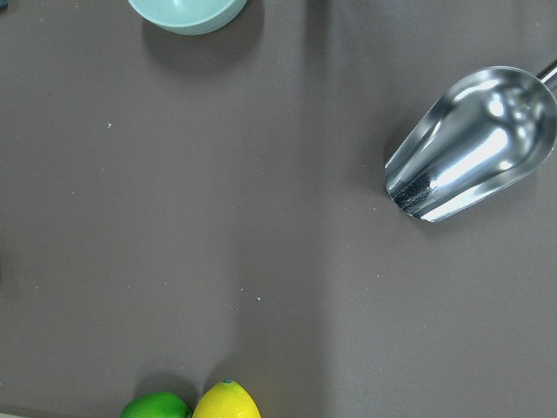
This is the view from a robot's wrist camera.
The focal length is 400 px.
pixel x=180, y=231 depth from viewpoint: 42cm
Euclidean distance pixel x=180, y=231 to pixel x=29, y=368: 23cm
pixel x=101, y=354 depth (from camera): 43cm
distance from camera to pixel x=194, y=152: 42cm
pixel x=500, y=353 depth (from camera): 36cm
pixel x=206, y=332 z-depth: 41cm
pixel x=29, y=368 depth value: 44cm
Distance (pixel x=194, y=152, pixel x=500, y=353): 35cm
